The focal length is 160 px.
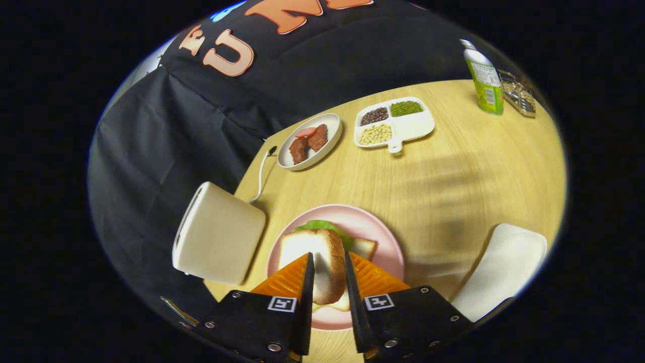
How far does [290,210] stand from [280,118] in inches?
29.11

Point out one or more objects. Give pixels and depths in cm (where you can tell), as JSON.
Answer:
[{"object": "green bottle", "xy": [485, 80]}, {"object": "wire rack", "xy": [518, 94]}, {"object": "white toaster", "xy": [217, 237], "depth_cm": 24.5}, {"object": "leafy greens", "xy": [322, 226]}, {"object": "pink plate", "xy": [376, 226], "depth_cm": 17.6}, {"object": "oval dish", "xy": [332, 132]}]

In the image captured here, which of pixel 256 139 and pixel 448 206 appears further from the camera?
pixel 256 139

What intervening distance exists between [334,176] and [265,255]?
23.2cm

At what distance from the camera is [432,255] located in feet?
0.468

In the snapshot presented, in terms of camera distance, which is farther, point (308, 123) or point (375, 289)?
point (308, 123)

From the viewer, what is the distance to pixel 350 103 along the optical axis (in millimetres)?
474

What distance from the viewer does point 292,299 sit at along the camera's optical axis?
64 mm

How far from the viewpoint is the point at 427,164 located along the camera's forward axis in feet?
0.689

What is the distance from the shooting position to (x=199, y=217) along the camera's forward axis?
22.2 centimetres

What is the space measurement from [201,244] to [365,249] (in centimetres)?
27.3

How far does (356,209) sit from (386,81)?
21.21 inches

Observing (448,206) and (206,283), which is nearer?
(448,206)

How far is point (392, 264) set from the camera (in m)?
0.148

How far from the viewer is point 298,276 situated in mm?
100

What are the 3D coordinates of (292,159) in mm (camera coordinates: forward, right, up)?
(443, -96, 92)

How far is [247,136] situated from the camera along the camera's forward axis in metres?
0.928

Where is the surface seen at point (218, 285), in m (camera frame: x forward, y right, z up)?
(0.323, -0.316, -0.328)
